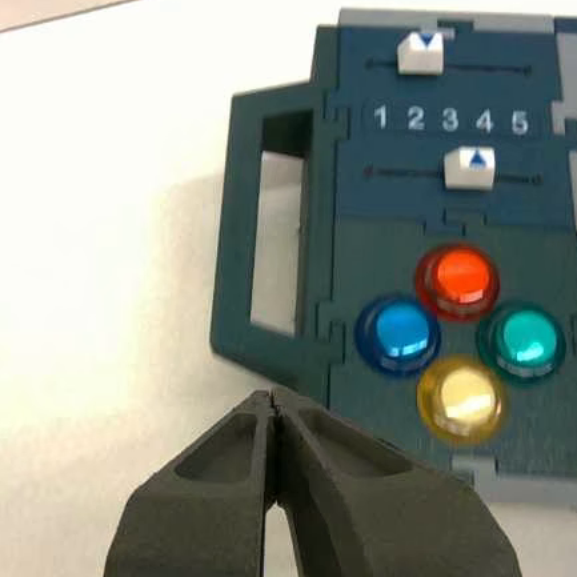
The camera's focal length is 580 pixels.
1. Turn the image upside down: which of the yellow button at 460,396 or the top switch would now appear higher?
A: the yellow button
B: the top switch
A
2. Taking the top-left corner as the origin, which would have the maximum y pixel coordinate, the top switch or the yellow button at 460,396?
A: the top switch
B: the yellow button
B
3. Sliding the red button at 456,273 straight sideways out of the frame, which way is the shorter trip, left or right?
A: right
B: left
A
